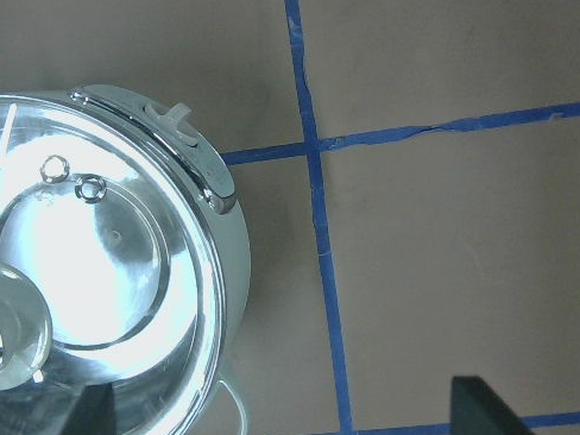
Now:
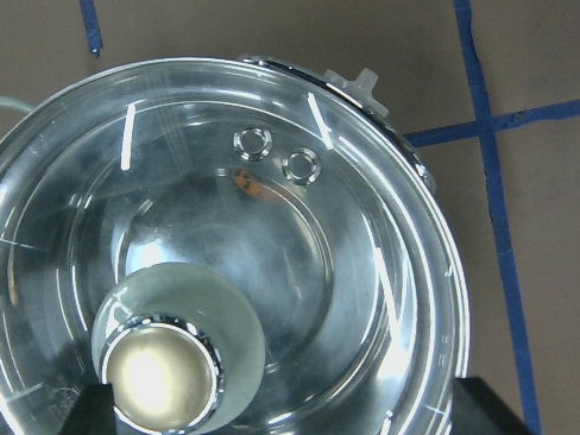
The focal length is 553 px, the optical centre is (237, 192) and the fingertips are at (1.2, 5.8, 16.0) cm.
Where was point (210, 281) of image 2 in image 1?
[16, 275]
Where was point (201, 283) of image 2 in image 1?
[5, 277]
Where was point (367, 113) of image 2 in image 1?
[164, 144]
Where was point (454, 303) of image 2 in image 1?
[216, 302]
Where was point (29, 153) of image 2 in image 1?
out of view
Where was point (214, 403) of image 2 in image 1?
out of view
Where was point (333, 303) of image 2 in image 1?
[167, 291]
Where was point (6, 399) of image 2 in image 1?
out of view
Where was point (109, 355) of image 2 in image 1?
out of view
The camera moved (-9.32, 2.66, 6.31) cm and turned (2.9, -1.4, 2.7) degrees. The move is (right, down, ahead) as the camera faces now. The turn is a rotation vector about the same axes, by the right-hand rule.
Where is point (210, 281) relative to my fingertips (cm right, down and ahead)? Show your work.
In image 1: (16, 275)
Lens distortion: small
With the camera's turn undone = (16, 275) rotated by (-2.9, 1.4, -2.7) degrees = (34, 313)
Shift in x = 34 - 210 = -176 px
Pixels from centre = 34 - 237 = -203 px
Depth = (focal length · move right - pixels from centre · move ahead) / shift = (553 · (-9.32) - (-203) · 6.31) / (-176) = (-5153.96 - (-1280.93)) / (-176) = -3873.03 / (-176) = 22.0 cm
Right of the camera = (x - centre x) · depth / focal length = (210 - 237) · 22.0 / 553 = -1.1 cm
Down from the camera = (y - centre y) · depth / focal length = (281 - 192) · 22.0 / 553 = 3.5 cm
Offset = (right, down, depth) - fingertips = (-1.1, 3.5, 22.0) - (1.2, 5.8, 16.0) = (-2.3, -2.3, 6.0) cm
Would the fingertips close on that exact spot? no
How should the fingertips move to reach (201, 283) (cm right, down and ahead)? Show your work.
In image 1: (5, 277)
Lens distortion: small
With the camera's turn undone = (5, 277) rotated by (-2.9, 1.4, -2.7) degrees = (23, 315)
Shift in x = 23 - 201 = -178 px
Pixels from centre = 23 - 237 = -214 px
Depth = (focal length · move right - pixels from centre · move ahead) / shift = (553 · (-9.32) - (-214) · 6.31) / (-178) = (-5153.96 - (-1350.34)) / (-178) = -3803.62 / (-178) = 21.4 cm
Right of the camera = (x - centre x) · depth / focal length = (201 - 237) · 21.4 / 553 = -1.4 cm
Down from the camera = (y - centre y) · depth / focal length = (283 - 192) · 21.4 / 553 = 3.5 cm
Offset = (right, down, depth) - fingertips = (-1.4, 3.5, 21.4) - (1.2, 5.8, 16.0) = (-2.6, -2.3, 5.4) cm
Would the fingertips close on that exact spot? no
